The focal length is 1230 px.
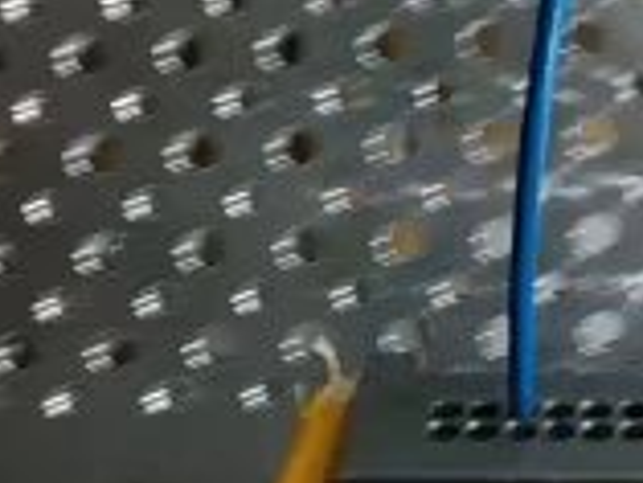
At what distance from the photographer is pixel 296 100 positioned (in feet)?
0.825

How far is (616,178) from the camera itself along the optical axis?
0.241 metres

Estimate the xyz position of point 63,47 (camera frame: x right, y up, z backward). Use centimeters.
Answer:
(-5.0, 3.9, -25.9)

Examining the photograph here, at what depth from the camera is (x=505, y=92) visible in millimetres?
243

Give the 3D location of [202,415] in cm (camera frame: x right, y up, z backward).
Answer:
(-2.4, -3.6, -26.0)

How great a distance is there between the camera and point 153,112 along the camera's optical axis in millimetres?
257

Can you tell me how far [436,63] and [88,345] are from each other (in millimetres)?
91

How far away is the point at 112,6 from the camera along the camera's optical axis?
25.7 centimetres

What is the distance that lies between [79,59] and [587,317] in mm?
114

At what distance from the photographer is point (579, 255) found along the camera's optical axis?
0.798 ft

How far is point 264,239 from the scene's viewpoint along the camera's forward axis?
10.04 inches

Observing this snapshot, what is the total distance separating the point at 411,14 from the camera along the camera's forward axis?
24.6 centimetres

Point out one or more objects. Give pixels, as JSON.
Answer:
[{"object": "cable", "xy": [546, 79]}, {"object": "connector", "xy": [550, 444]}]

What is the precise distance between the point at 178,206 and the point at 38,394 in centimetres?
4.8

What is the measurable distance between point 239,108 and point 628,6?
0.264 ft
